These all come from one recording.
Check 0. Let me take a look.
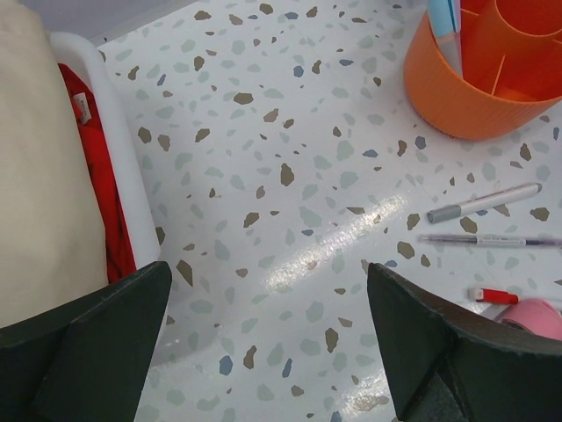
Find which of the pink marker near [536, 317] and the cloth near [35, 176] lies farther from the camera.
pink marker
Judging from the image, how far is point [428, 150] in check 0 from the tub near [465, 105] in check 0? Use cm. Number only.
6.8
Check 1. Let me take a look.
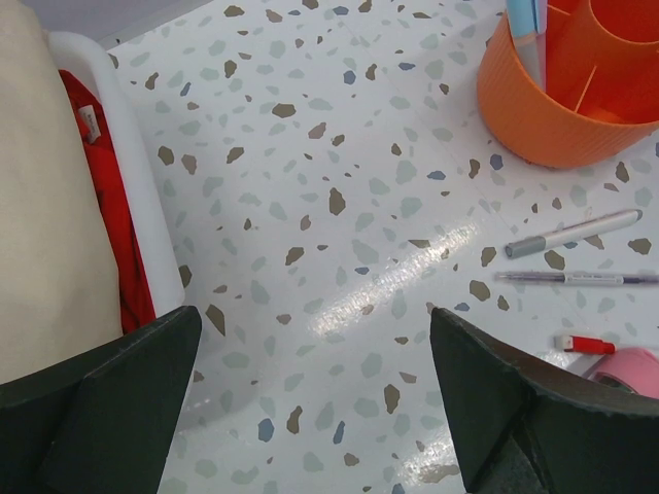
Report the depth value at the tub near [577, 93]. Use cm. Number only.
32.0
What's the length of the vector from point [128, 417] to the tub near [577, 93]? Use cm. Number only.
37.1
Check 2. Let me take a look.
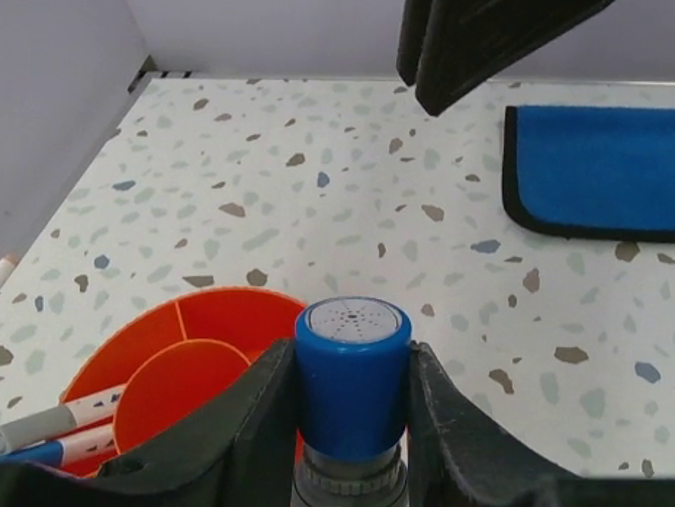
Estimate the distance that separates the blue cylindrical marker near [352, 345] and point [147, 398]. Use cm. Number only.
16.6
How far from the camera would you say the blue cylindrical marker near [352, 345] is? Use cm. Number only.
12.0
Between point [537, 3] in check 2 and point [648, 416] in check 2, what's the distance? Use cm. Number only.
24.3
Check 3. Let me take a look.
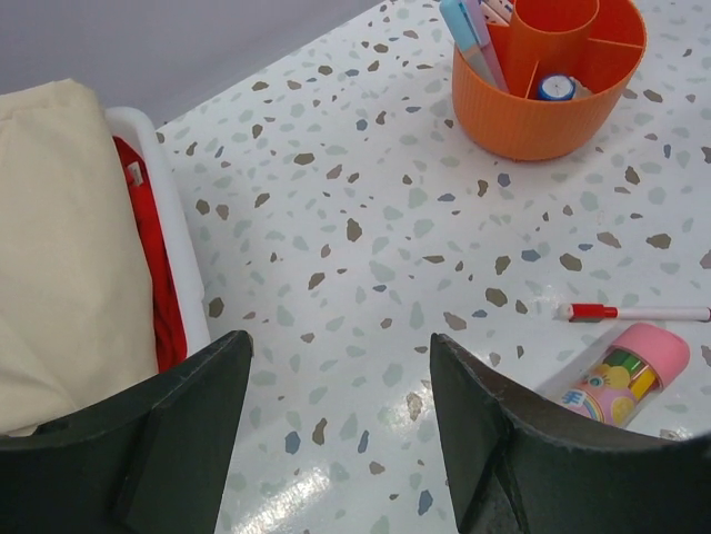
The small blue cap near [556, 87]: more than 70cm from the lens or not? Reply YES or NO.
NO
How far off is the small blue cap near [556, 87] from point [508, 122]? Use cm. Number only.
4.3
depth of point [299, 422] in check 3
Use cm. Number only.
33.1
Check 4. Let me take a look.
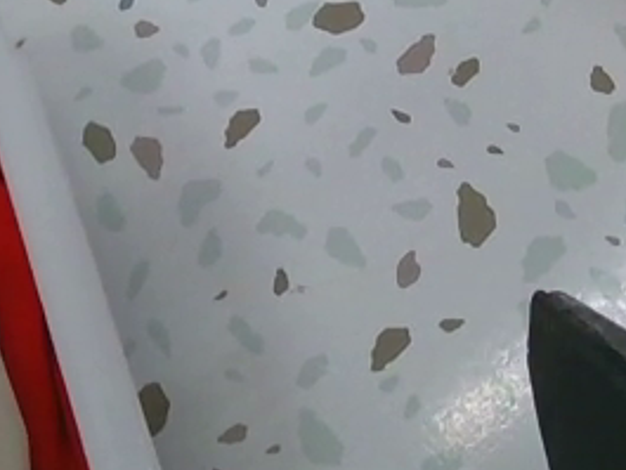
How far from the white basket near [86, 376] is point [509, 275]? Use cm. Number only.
16.4
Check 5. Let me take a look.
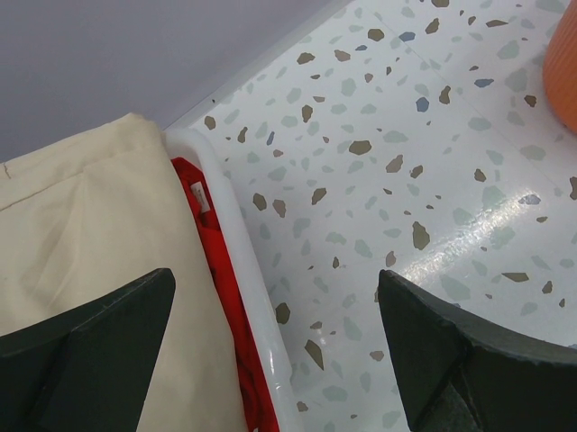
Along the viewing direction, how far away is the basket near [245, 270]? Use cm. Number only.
23.0
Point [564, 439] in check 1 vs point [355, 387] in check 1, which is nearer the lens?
point [564, 439] in check 1
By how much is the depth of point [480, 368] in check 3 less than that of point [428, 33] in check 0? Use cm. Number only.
18.2
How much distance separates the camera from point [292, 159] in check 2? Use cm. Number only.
51.3
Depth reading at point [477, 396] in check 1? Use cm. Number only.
10.2
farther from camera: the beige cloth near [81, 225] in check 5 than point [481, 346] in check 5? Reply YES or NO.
YES
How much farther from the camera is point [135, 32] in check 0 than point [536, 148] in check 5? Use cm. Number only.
10.3
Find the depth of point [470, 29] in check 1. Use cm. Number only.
39.9
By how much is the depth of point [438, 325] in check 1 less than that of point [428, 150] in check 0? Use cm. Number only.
22.5
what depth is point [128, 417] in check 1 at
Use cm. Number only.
9.6
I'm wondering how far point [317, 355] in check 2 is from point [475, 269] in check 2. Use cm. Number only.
29.9
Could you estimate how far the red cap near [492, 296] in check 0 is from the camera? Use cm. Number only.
30.8
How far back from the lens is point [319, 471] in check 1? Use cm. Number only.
28.5
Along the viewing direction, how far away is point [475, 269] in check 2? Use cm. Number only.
40.1
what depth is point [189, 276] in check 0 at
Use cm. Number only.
31.9
